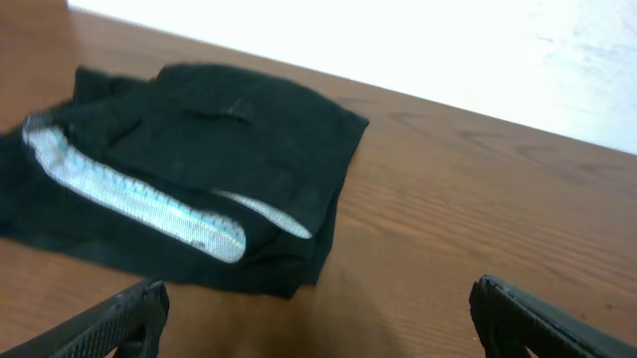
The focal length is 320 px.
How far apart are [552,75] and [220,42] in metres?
0.565

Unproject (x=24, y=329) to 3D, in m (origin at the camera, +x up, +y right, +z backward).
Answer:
(-0.087, -0.172, -0.186)

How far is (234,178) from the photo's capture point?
9.71 inches

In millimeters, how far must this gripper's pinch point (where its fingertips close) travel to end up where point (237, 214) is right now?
146

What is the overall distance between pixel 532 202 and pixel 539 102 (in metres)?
0.253

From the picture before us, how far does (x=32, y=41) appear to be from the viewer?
0.454 meters

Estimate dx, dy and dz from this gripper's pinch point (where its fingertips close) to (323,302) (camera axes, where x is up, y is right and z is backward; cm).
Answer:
(-5.6, 0.3, -14.1)

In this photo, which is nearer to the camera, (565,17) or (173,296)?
(173,296)

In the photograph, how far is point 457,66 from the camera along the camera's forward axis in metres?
0.535

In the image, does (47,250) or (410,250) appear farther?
(410,250)

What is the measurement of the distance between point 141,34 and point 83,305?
0.505 meters

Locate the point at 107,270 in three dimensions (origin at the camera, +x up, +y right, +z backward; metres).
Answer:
(-0.063, -0.147, -0.222)

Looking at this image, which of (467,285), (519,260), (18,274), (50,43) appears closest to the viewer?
(18,274)

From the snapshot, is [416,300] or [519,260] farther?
[519,260]

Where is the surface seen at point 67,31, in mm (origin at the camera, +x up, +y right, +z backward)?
(234, -398, -502)

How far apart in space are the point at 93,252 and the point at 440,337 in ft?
0.833

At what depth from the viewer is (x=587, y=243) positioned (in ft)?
1.148

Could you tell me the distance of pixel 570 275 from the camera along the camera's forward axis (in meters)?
0.306

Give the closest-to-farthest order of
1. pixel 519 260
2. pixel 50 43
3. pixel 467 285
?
pixel 467 285, pixel 519 260, pixel 50 43

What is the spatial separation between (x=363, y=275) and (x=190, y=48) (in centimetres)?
48.7

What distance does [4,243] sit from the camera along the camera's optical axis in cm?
22.2

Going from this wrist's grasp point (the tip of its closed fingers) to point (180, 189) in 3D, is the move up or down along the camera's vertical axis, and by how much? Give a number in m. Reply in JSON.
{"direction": "up", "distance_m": 0.027}

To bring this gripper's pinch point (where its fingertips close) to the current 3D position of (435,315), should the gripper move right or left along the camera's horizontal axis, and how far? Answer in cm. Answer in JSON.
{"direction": "right", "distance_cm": 8.9}

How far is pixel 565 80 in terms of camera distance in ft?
1.702

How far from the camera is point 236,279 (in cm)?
22.4

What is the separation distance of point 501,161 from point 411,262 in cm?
26.4

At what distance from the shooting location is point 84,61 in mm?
440
